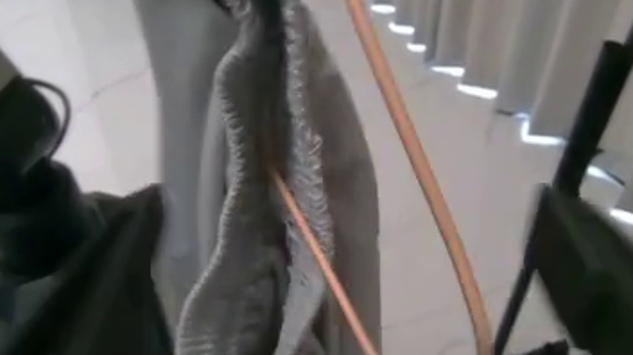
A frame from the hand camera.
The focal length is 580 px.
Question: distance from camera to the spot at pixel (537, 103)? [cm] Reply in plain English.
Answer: The spot at pixel (537, 103) sits about 180 centimetres away.

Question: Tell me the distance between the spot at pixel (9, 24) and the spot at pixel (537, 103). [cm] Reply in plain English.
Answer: Estimated: 206 centimetres.

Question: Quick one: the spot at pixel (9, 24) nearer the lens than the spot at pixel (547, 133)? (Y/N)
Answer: N

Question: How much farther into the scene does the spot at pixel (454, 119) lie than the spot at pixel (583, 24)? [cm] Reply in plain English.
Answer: Roughly 30 centimetres.

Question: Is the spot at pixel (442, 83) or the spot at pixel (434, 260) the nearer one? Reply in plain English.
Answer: The spot at pixel (434, 260) is nearer the lens.

